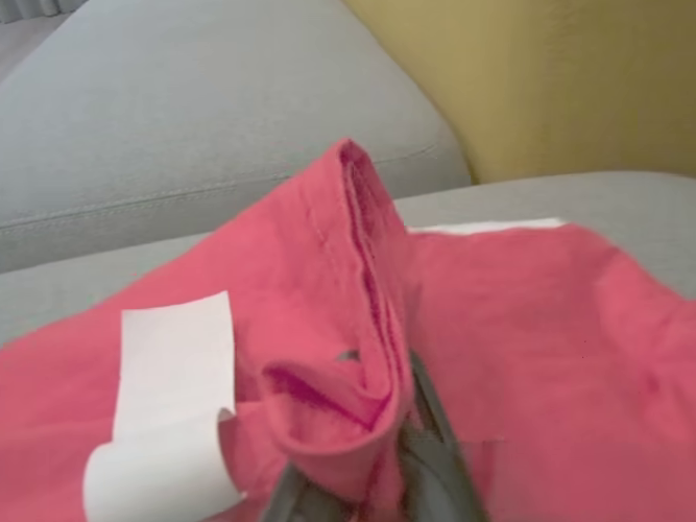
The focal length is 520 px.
Figure out the depth difference between the surface at [404, 30] and the closer red cloth located at [538, 346]
Give it in meters.

around 0.558 m

Guess how far the surface at [463, 421] is from the lens. Give it in meters.

around 0.135 m

Tell which is farther away: the surface at [16, 182] or the surface at [551, 433].

the surface at [16, 182]

Assess if the surface at [490, 139] is at a larger distance from the camera than the surface at [634, 464]. Write 1 for yes and 0 for no.

1

How far is the surface at [0, 60] from where the picture was taken in meters?

around 2.349 m

What's the distance between the red cloth located at [538, 346] and the surface at [16, 182] in meters?

around 0.463 m

